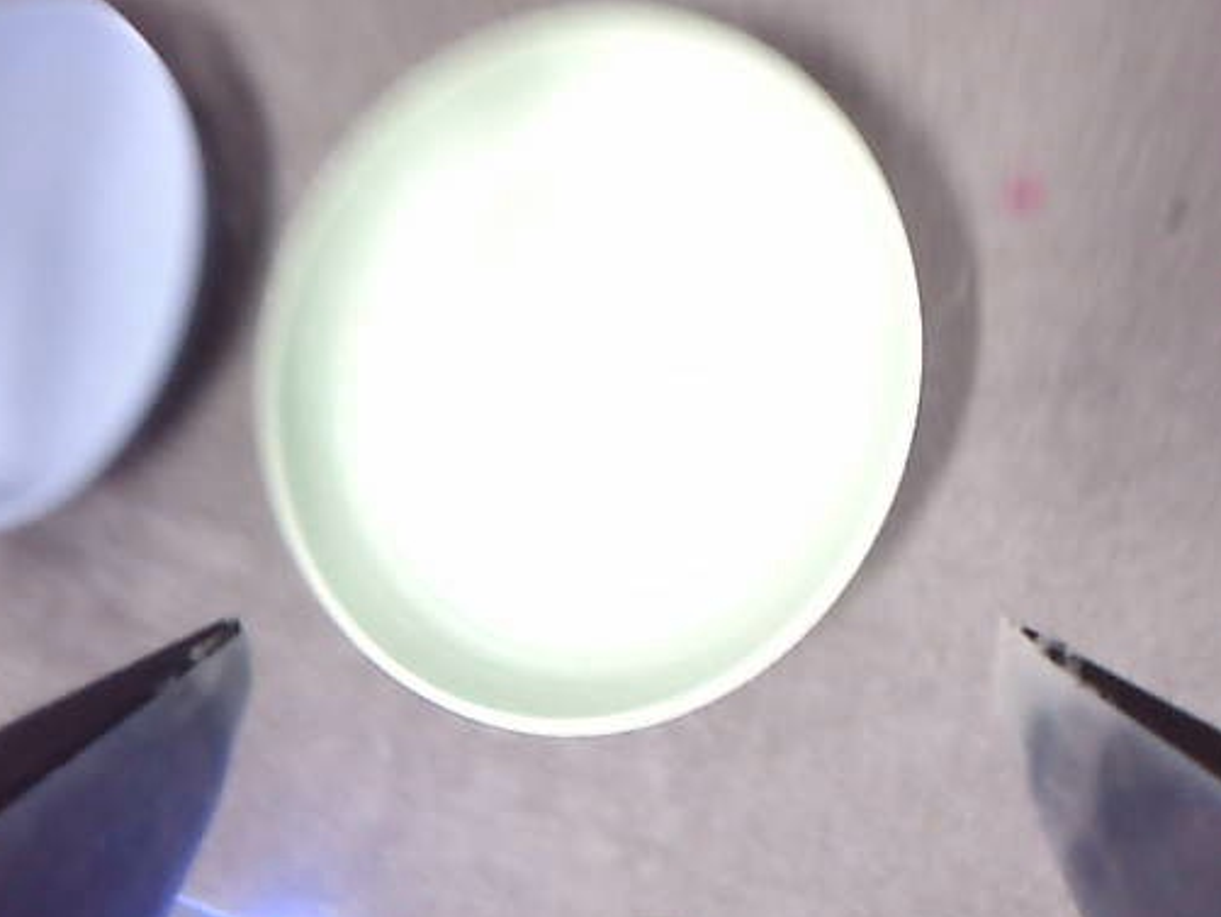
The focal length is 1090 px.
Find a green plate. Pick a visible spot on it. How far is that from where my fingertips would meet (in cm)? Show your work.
Where the fingertips would meet: at (648, 651), depth ≈ 13.4 cm
Green plate: at (594, 358), depth ≈ 32.6 cm
Ahead = object depth - fingertip depth = 32.6 - 13.4 = 19.2 cm
Right of the fingertips ≈ -1.6 cm
Down from the fingertips ≈ -5.0 cm
Total distance = sqrt(ahead^2 + right^2 + down^2) = sqrt(19.2^2 + (-1.6)^2 + (-5.0)^2) = 19.9 cm
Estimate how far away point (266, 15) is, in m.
0.390
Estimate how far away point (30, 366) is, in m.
0.412
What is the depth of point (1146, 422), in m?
0.269
